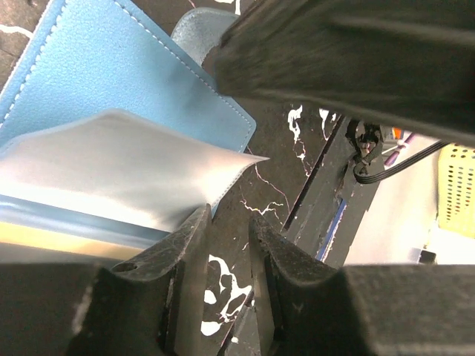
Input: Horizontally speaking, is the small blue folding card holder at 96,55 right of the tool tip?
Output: No
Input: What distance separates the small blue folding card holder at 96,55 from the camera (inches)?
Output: 3.6 in
